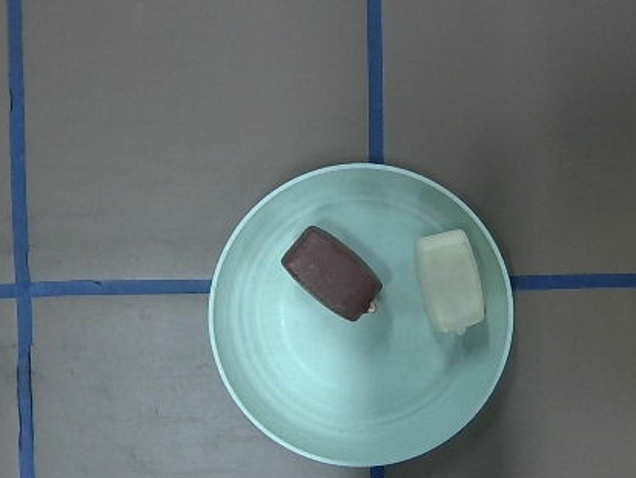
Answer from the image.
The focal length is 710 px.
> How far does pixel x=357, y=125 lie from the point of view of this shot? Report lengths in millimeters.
487 mm
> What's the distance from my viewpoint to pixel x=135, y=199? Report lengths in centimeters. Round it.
49 cm
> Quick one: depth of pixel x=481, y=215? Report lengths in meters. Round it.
0.49 m
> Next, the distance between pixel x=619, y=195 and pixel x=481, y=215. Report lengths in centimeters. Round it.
10 cm
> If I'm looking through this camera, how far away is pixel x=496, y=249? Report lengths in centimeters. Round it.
46 cm
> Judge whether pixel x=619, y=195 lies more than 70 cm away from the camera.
nope
